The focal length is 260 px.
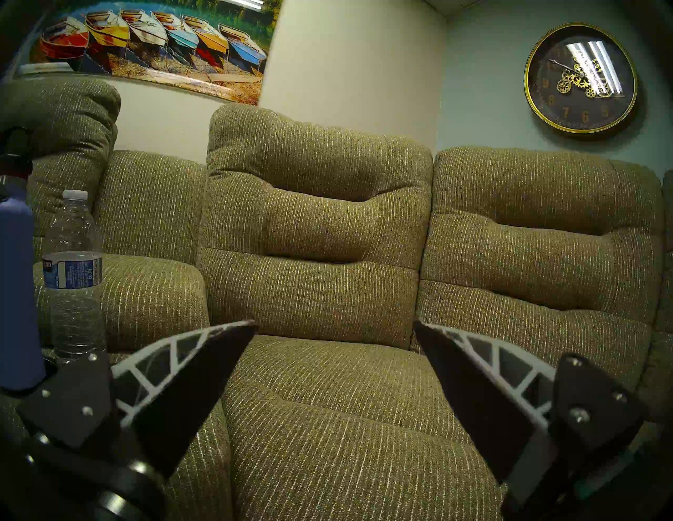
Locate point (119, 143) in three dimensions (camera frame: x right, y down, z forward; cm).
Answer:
(-82.3, -43.3, 84.6)

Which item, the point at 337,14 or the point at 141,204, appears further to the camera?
the point at 337,14

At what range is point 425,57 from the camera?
147.6 centimetres

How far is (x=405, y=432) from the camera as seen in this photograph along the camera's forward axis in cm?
31.0

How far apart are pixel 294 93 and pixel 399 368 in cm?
122.9

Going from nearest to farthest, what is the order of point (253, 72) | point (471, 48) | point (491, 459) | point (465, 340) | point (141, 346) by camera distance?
1. point (491, 459)
2. point (465, 340)
3. point (141, 346)
4. point (253, 72)
5. point (471, 48)

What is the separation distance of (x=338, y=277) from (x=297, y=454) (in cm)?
45.7

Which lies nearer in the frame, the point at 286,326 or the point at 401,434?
the point at 401,434

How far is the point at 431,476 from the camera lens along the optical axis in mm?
241

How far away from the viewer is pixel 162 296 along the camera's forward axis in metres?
0.334

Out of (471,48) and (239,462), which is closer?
(239,462)

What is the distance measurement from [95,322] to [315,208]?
1.825 ft

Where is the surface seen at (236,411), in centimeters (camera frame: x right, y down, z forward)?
(-12.5, 20.4, 31.0)

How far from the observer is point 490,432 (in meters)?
0.066

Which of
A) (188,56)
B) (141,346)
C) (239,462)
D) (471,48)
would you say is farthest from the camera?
(471,48)

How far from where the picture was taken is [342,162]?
0.751 meters

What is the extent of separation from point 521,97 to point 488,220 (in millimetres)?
976

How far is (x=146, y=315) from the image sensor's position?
30.9 cm

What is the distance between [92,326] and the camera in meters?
0.238

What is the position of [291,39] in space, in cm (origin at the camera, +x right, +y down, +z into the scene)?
(-19.7, -103.6, 108.7)

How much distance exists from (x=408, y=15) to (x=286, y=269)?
183.6cm

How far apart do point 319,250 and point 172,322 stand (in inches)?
17.22

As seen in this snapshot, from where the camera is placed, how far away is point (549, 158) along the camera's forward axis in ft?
2.070
